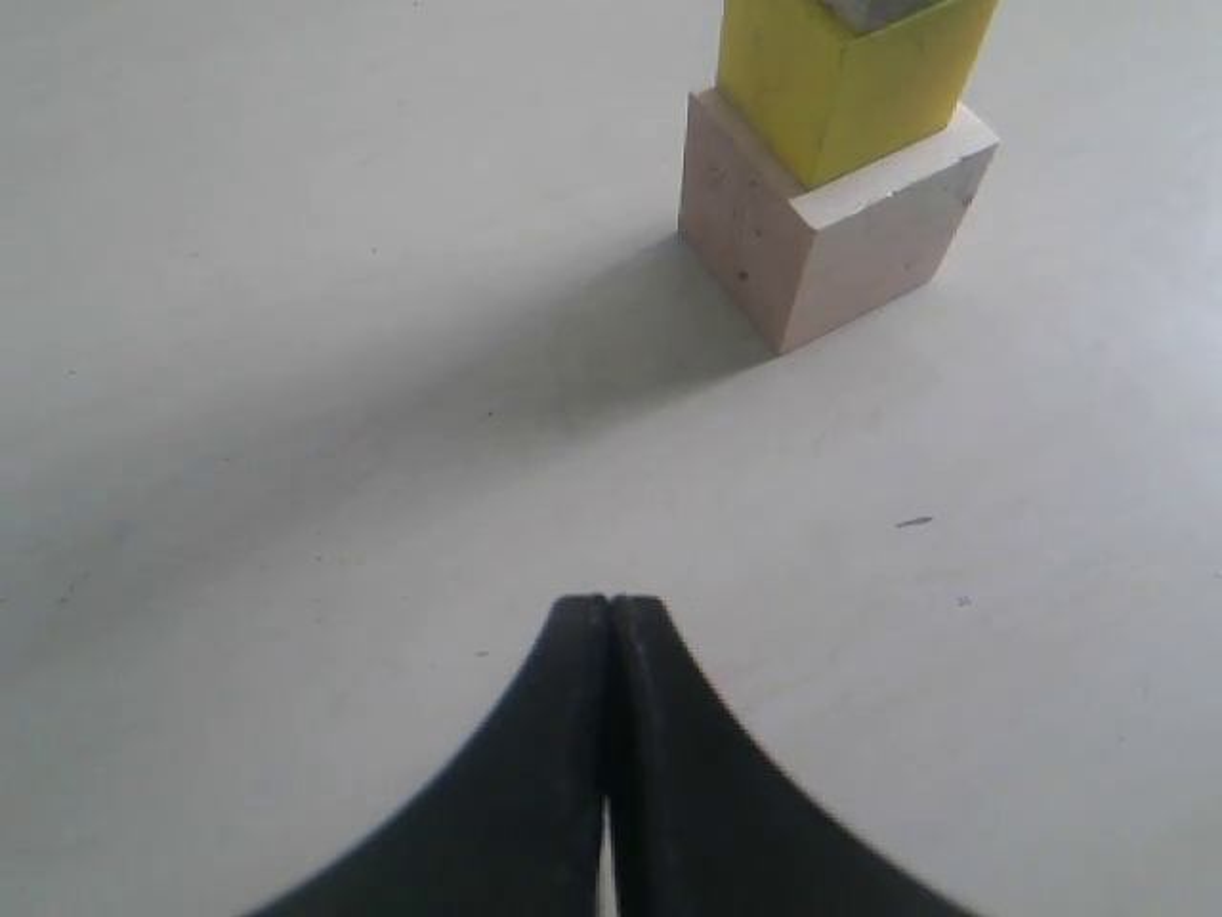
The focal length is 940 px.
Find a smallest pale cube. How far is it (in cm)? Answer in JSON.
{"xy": [808, 258], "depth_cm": 32.7}
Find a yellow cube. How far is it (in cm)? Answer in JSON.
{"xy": [833, 96], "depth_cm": 28.9}
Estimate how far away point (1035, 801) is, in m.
0.30
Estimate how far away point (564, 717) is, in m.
0.09
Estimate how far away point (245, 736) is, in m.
0.31
